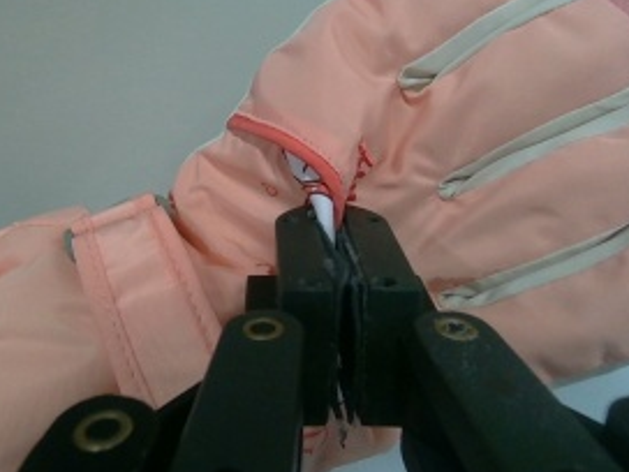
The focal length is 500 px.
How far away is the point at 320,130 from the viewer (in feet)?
0.379

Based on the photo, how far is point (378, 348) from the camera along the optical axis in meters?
0.080

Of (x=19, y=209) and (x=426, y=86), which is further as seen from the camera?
(x=19, y=209)

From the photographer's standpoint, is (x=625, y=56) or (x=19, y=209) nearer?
(x=625, y=56)

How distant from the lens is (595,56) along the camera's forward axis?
0.109m

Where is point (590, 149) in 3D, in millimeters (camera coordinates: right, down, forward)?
(61, -19, 115)

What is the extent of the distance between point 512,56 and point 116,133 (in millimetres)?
154

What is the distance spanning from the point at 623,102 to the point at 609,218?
2.7cm

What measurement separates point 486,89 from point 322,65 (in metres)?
0.038

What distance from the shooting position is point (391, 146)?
12.6cm

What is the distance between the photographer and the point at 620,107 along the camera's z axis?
117 millimetres

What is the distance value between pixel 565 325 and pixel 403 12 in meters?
0.078

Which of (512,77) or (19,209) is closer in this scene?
(512,77)

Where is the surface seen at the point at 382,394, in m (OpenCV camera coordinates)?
(0.011, 0.025, 0.082)

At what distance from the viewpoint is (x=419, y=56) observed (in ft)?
0.388

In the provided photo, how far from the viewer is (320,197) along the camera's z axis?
0.114 meters

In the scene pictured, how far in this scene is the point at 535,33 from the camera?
11.3 cm

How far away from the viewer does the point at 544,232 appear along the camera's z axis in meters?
0.117

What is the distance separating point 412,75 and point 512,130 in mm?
27

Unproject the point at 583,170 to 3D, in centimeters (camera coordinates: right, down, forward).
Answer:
(5.9, -1.5, 11.4)
